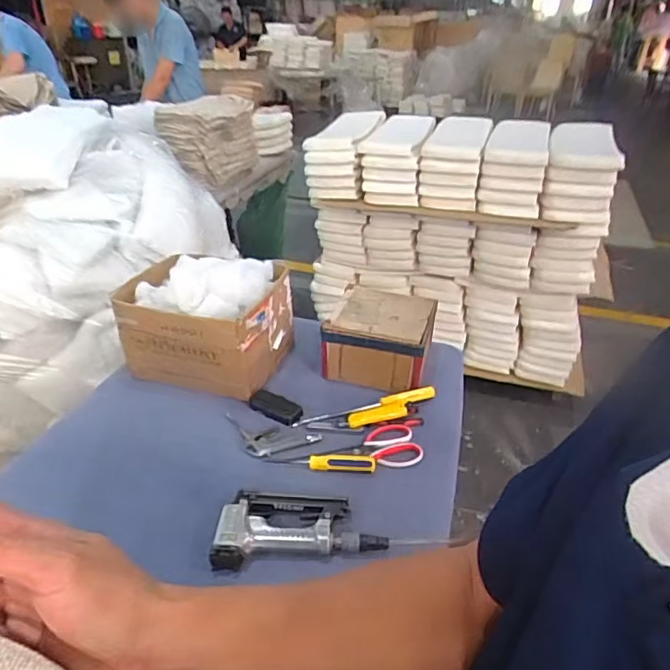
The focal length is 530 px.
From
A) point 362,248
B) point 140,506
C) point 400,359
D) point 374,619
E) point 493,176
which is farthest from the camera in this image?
point 362,248

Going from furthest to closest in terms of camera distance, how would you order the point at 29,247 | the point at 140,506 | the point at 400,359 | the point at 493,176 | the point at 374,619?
1. the point at 493,176
2. the point at 29,247
3. the point at 400,359
4. the point at 140,506
5. the point at 374,619

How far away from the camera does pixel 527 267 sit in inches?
76.45

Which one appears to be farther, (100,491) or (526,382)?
(526,382)

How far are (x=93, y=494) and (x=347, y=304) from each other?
60.4cm

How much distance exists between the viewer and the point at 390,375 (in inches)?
44.60

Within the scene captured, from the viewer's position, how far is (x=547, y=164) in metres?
1.70

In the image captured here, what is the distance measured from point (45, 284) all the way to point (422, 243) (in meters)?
1.29

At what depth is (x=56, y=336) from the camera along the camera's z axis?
1.62m

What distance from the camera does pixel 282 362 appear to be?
117.0 centimetres

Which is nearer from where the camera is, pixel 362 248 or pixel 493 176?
pixel 493 176

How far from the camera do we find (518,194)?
176.6 centimetres

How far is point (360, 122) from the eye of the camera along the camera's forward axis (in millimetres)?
2197

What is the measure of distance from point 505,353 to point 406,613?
1.98 metres

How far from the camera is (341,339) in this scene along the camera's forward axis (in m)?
1.09

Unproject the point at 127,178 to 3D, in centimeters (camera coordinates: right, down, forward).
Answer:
(-65.3, -49.3, 167.7)

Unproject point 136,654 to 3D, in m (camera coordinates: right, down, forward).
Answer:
(-0.100, 0.161, 0.269)

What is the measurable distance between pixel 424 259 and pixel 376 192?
334 mm

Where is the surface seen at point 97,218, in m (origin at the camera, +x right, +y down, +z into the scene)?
(-0.727, -0.357, 1.632)

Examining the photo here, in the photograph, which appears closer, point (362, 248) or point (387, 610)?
point (387, 610)

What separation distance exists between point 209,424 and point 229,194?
171.3cm

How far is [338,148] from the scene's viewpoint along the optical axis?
1.92 metres

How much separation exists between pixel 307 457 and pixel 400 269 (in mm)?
1352
